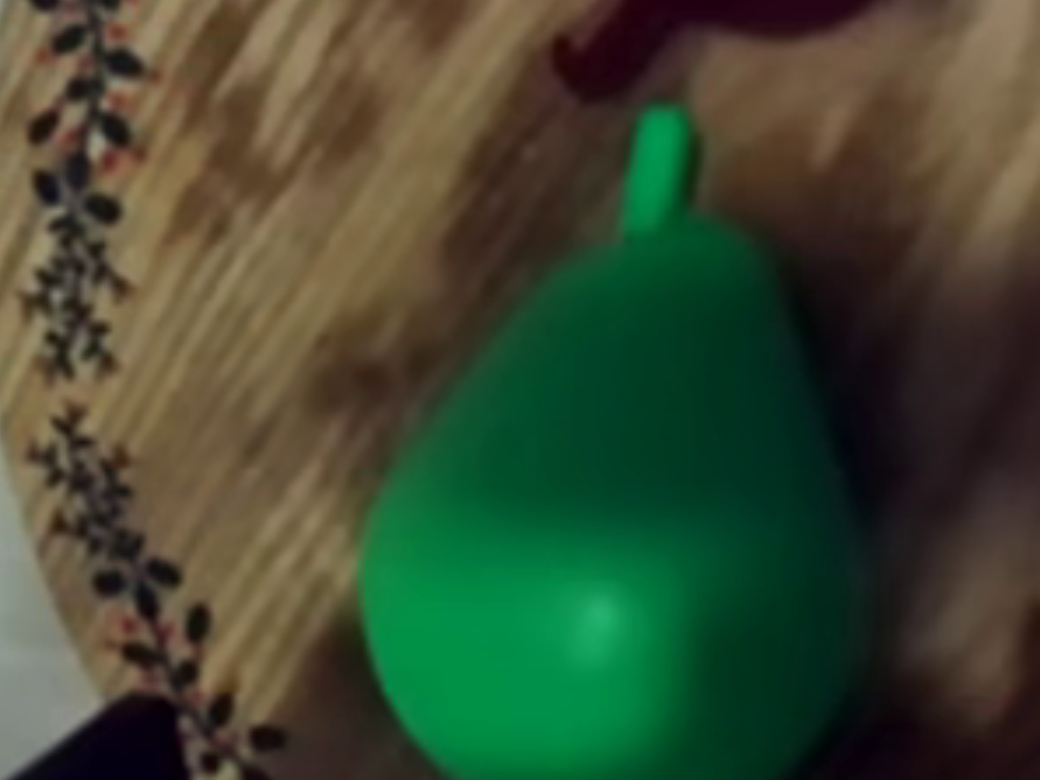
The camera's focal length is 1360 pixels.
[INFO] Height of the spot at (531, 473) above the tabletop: 0.06 meters
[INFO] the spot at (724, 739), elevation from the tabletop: 0.05 meters
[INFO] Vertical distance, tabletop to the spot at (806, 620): 0.04 meters
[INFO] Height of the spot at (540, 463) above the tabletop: 0.06 meters
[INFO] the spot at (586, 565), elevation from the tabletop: 0.06 meters
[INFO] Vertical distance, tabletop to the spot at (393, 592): 0.06 meters
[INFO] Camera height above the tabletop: 0.21 meters
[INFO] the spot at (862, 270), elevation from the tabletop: 0.00 meters
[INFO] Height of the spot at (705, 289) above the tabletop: 0.04 meters
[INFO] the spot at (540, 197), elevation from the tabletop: 0.00 meters
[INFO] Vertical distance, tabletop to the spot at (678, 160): 0.02 meters
